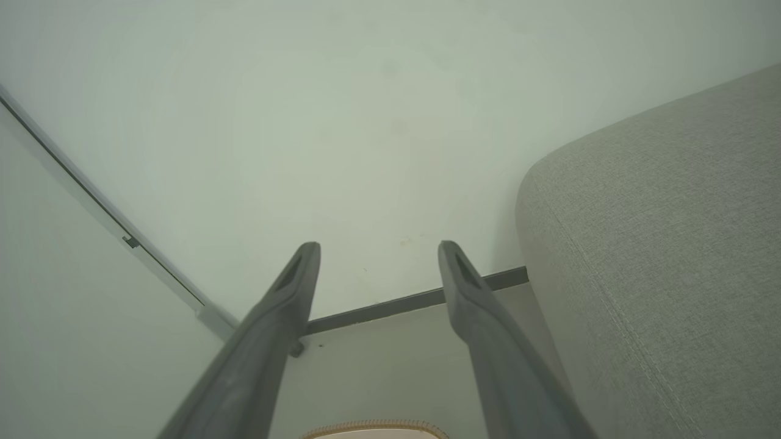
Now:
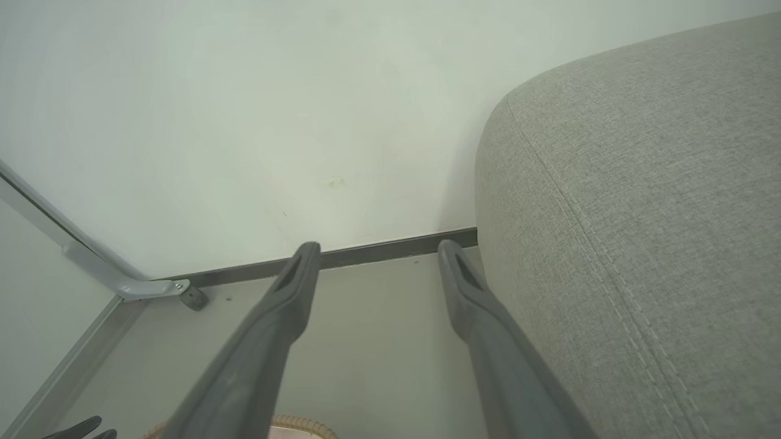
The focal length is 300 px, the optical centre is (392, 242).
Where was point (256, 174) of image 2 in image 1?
[346, 243]
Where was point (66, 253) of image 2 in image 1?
[198, 317]
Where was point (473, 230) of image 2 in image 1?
[522, 269]
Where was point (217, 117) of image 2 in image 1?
[320, 206]
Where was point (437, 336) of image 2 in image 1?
hidden
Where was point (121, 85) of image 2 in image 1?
[255, 192]
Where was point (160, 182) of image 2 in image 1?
[274, 256]
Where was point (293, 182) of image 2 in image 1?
[373, 245]
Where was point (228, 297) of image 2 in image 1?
[320, 344]
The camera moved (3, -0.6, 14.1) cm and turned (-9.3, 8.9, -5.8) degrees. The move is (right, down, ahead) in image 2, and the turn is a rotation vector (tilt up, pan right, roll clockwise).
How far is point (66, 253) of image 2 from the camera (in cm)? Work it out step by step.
Match in image 1: (198, 317)
Lens distortion: too large to triangulate
Depth by eye ~ 61.8 cm
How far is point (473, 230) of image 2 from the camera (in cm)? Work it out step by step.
Match in image 1: (522, 269)
Lens distortion: small
Without the rotation = (522, 269) rotated by (9.3, -8.9, 5.8) degrees = (469, 230)
Shift in x = 469 - 473 = -4 px, too small to triangulate
Depth by eye ~ 57.1 cm
